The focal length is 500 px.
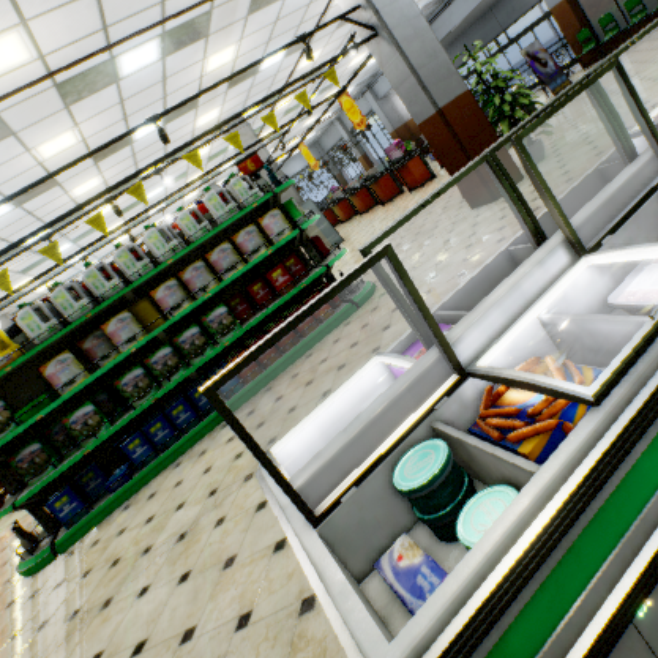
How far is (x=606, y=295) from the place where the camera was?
168 cm

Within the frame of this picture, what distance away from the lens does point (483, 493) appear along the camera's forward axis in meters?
1.26

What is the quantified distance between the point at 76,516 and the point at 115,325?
2.07 metres

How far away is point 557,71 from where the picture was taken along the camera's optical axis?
13429mm

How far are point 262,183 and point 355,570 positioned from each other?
242 inches

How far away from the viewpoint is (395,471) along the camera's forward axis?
141cm

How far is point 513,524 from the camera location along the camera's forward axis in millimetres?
975

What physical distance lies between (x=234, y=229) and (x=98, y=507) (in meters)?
3.56

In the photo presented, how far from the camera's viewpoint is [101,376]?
6.51 m

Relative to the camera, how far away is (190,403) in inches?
255

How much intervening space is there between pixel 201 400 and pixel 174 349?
2.24 ft

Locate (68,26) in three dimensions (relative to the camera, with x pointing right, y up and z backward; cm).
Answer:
(-323, 379, -614)

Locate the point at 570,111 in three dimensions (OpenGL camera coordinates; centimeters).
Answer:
(507, 457, -969)

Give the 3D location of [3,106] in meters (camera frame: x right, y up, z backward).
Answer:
(-4.48, 3.12, -7.06)

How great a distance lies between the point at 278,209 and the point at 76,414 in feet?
10.8

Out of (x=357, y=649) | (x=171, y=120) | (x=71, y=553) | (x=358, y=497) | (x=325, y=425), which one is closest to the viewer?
(x=357, y=649)

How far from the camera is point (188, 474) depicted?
18.0 ft

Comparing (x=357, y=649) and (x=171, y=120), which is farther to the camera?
(x=171, y=120)

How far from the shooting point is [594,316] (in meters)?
1.37

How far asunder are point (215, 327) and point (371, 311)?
1.91 metres

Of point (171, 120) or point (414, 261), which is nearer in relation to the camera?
point (414, 261)

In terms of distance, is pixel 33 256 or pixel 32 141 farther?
pixel 33 256

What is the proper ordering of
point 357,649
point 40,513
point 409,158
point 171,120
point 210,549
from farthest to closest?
point 409,158 → point 171,120 → point 40,513 → point 210,549 → point 357,649
